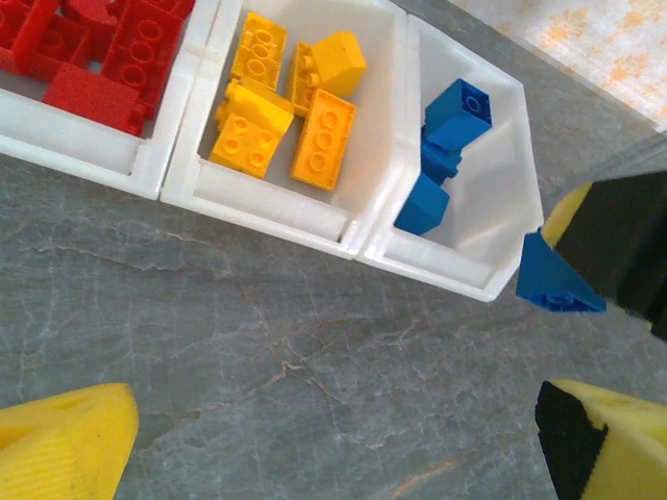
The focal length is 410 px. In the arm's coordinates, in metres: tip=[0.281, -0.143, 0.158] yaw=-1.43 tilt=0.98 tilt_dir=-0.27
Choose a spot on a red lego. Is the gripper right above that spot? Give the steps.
Red lego: at (81, 93)
Where the gripper would land: (193, 419)
Error right in the image ≈ -0.083 m
Error up in the image ≈ 0.154 m
Image right, in the arm's axes = (cos(yaw), sin(yaw)) = (cos(-1.43), sin(-1.43)) = (0.140, -0.990)
Image up, in the arm's axes = (-sin(yaw), cos(yaw)) = (0.990, 0.140)
Move = error right × image right + error up × image up = -0.083 × (0.140, -0.990) + 0.154 × (0.990, 0.140) = (0.141, 0.104) m
Goal = tip + move = (0.281, -0.143) + (0.141, 0.104) = (0.422, -0.039) m
Length of the move = √(0.141² + 0.104²) = 0.175 m
Lined up (within 0.02 m)? 0.175 ≥ 0.02, so no
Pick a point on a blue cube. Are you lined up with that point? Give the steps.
Blue cube: at (460, 115)
Where the gripper would land: (193, 419)
Error right in the image ≈ 0.145 m
Error up in the image ≈ 0.202 m
Image right, in the arm's axes = (cos(yaw), sin(yaw)) = (cos(-1.43), sin(-1.43)) = (0.140, -0.990)
Image up, in the arm's axes = (-sin(yaw), cos(yaw)) = (0.990, 0.140)
Move = error right × image right + error up × image up = 0.145 × (0.140, -0.990) + 0.202 × (0.990, 0.140) = (0.220, -0.115) m
Goal = tip + move = (0.281, -0.143) + (0.220, -0.115) = (0.501, -0.258) m
Length of the move = √(0.220² + (-0.115)²) = 0.248 m
Lined up (within 0.02 m)? 0.248 ≥ 0.02, so no
